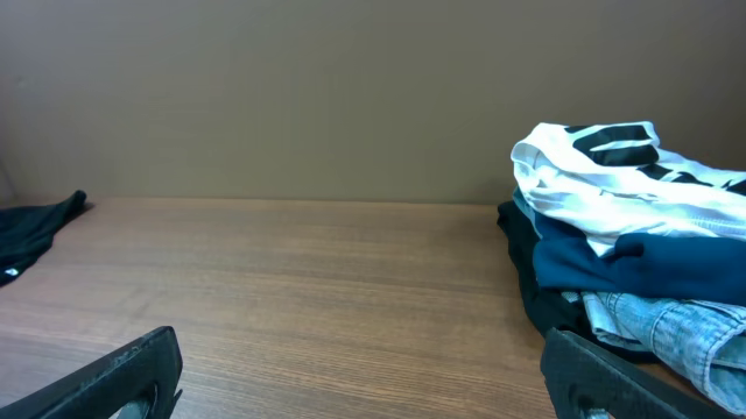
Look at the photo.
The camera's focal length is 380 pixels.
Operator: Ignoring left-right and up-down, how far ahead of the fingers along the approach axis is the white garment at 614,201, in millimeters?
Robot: Depth-wise, along the approach, the white garment at 614,201 lies in front of the fingers by 231 millimeters.
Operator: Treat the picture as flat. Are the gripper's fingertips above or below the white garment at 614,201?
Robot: In the picture, the gripper's fingertips are below the white garment at 614,201.
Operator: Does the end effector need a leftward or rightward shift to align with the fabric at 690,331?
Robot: The fabric at 690,331 lies to the gripper's right.
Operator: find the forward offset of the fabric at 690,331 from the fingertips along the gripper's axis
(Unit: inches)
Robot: Along the tool axis, the fabric at 690,331 sits beyond the tool tip by 5.2 inches.
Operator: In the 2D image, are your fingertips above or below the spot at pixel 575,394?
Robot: In the 2D image, the fingertips are above the spot at pixel 575,394.
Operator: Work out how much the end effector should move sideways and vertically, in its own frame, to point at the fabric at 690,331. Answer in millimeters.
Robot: In the gripper frame, pointing the fingers straight at the fabric at 690,331 calls for a shift of 222 millimeters to the right and 114 millimeters down.
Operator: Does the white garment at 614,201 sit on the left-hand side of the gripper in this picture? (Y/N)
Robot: N
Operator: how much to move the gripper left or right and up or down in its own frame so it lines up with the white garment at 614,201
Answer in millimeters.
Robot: The alignment correction needed for the white garment at 614,201 in the gripper frame is 213 millimeters to the right and 60 millimeters down.
